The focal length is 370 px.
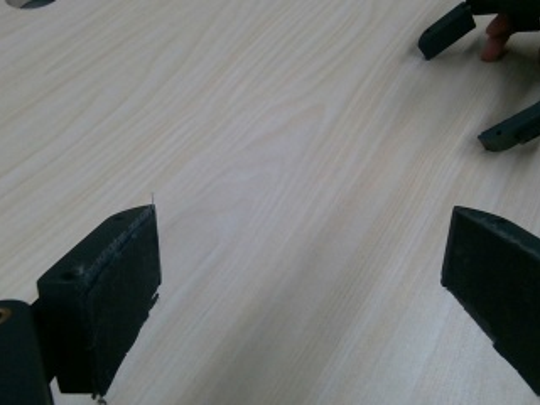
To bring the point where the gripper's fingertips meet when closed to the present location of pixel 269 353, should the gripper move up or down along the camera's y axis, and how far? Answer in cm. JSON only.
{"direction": "down", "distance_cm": 6.8}

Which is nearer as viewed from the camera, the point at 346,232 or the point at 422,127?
the point at 346,232

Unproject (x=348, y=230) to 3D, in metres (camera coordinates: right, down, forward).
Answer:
(0.046, 0.016, 0.216)

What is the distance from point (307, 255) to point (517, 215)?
134 mm

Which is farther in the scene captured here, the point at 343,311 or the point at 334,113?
the point at 334,113

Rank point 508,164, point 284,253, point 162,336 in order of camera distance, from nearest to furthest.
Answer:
point 162,336 → point 284,253 → point 508,164

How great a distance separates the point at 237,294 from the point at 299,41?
0.706 feet

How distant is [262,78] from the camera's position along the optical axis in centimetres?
27.8

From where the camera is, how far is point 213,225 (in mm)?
215

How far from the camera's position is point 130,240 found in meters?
0.080

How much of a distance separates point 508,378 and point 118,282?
0.195 meters

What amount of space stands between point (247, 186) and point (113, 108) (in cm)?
11.6

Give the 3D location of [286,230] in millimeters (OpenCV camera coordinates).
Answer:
(9, 16, 215)

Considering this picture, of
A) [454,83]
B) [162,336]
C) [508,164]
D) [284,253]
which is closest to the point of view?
[162,336]

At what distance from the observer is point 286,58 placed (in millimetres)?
290

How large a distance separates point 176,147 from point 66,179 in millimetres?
70

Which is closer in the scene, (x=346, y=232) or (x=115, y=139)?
(x=346, y=232)

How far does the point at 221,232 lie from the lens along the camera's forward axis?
0.214 meters

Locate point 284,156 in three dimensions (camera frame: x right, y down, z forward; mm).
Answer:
(9, -31, 242)

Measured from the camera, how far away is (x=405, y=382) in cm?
17.7

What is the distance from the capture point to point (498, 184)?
235 mm

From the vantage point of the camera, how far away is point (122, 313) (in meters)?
0.076

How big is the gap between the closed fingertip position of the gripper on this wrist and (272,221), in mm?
105

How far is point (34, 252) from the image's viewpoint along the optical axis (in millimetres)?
204

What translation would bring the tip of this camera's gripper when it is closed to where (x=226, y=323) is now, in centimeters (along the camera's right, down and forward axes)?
(-3.2, 5.5, 7.5)

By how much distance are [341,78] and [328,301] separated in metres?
0.172

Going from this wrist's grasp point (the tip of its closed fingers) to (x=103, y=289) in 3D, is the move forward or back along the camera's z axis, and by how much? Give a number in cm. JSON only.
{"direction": "back", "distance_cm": 4.5}
